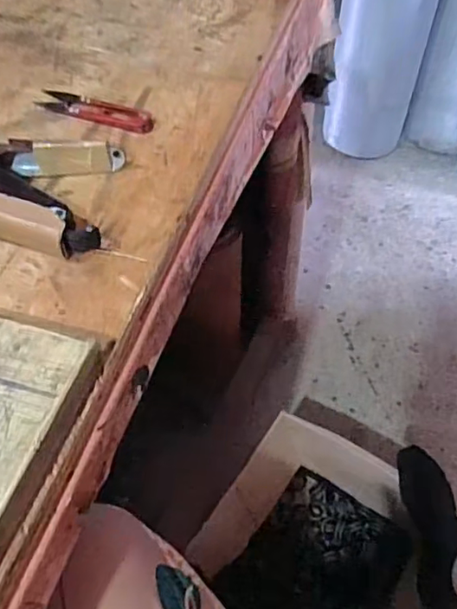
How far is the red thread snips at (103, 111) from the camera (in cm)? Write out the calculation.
Opposite edges: (37, 102), (152, 131)
True size: about 9.2 cm
Apparent size = sqrt((152 - 37)^2 + (131 - 102)^2) = 119 px
Focal length: about 570 px
Distance = focal length * true size / apparent size = 570 * 9.2 / 119 = 44.1 cm
